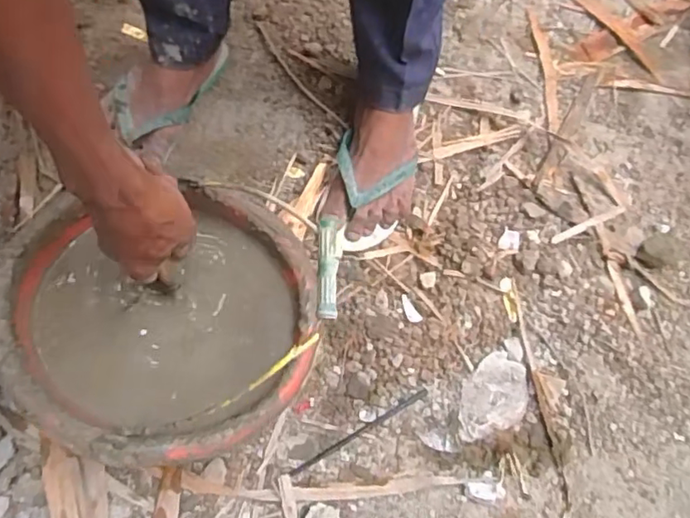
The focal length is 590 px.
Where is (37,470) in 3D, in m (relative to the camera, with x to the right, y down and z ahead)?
(-0.333, 0.229, 0.637)

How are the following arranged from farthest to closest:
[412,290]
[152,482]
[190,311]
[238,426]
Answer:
1. [412,290]
2. [152,482]
3. [190,311]
4. [238,426]

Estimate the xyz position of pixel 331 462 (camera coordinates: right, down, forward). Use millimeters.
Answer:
(-16, 238, 699)

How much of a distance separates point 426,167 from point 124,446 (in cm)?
54.9

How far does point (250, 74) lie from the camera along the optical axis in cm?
87.4

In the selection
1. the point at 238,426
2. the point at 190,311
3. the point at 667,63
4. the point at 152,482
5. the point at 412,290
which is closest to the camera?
the point at 238,426

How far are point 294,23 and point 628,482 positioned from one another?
77.4 centimetres

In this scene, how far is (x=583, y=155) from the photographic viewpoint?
0.866 m

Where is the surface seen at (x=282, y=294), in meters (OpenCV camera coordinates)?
(-0.063, 0.035, 0.590)

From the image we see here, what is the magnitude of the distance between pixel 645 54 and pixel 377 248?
0.542 m

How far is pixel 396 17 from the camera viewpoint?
2.211 feet

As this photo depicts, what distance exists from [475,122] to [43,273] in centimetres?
61.3

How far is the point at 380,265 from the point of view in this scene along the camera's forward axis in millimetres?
792

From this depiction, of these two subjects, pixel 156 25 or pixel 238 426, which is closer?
pixel 238 426

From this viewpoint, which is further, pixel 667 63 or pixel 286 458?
pixel 667 63

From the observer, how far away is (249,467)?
2.251ft

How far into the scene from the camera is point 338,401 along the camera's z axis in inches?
28.69

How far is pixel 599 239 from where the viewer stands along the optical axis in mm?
831

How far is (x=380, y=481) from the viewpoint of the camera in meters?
0.692

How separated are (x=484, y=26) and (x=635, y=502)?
27.40 inches

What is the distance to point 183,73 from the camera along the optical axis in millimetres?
775

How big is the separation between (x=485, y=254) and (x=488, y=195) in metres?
0.088

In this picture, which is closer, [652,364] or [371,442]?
[371,442]
